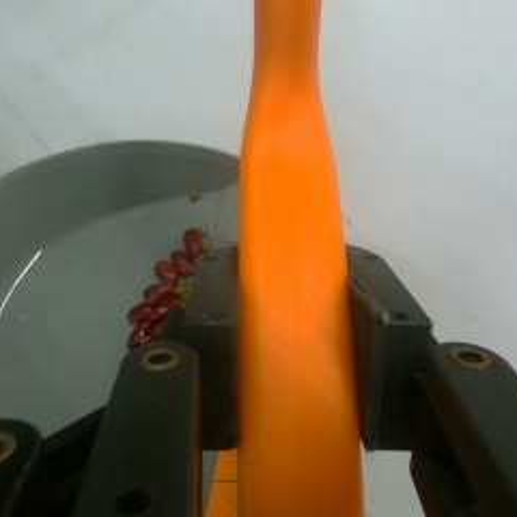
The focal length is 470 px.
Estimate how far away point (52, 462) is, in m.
0.06
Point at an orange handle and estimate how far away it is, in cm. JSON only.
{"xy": [298, 388], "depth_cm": 8.2}
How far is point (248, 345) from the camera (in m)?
0.09
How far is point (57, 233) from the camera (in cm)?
22.5
